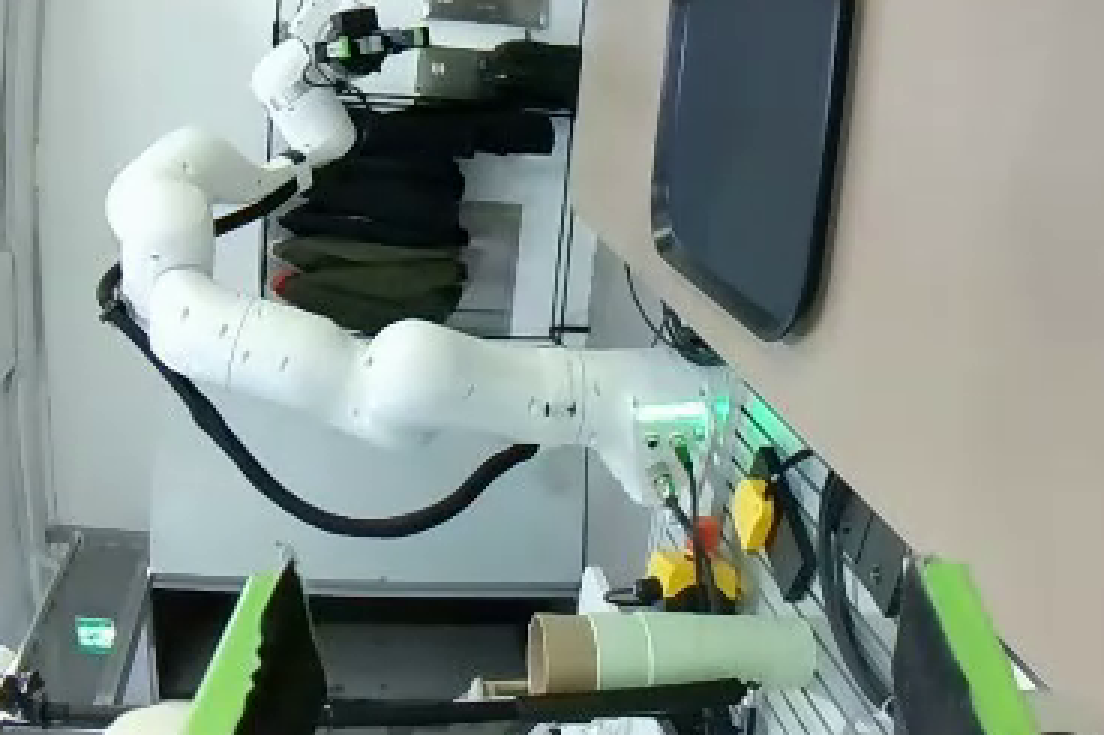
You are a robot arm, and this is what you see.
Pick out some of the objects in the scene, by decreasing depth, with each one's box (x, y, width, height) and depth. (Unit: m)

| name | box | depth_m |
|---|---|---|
| dark hanging clothes | [273, 261, 192, 75] | 4.326 |
| dark hanging clothes | [270, 234, 189, 39] | 4.237 |
| dark hanging clothes | [279, 204, 189, 45] | 4.215 |
| dark hanging clothes | [306, 180, 156, 54] | 4.197 |
| dark hanging clothes | [354, 105, 201, 54] | 4.188 |
| dark hanging clothes | [309, 150, 156, 51] | 4.147 |
| green exit sign | [75, 615, 42, 39] | 4.093 |
| light green cylinder | [591, 612, 225, 78] | 0.889 |
| brown cardboard tube | [528, 615, 69, 81] | 0.875 |

